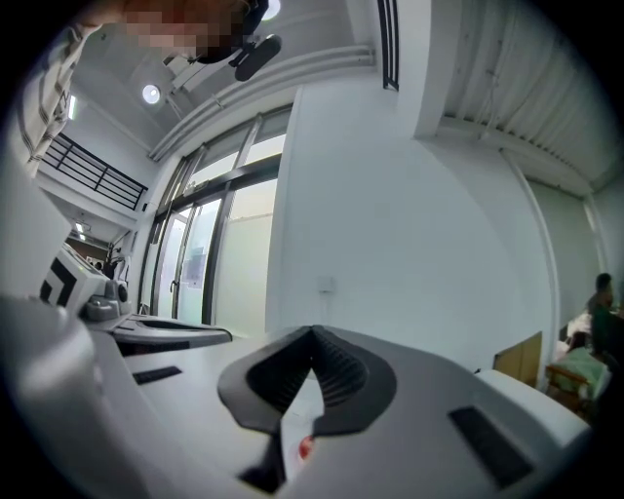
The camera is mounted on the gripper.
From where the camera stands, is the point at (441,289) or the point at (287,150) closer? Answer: point at (441,289)
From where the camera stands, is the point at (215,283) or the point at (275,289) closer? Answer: point at (275,289)
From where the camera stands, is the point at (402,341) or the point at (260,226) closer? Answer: point at (402,341)
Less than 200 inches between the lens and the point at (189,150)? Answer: Yes.
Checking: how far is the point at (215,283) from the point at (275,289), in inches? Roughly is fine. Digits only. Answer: 39
